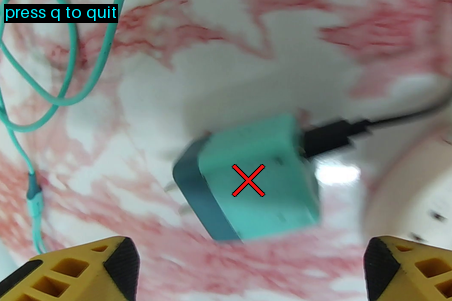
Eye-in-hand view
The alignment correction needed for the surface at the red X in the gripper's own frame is 5 mm right and 22 mm up.
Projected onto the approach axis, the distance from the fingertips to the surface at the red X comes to 11 mm.
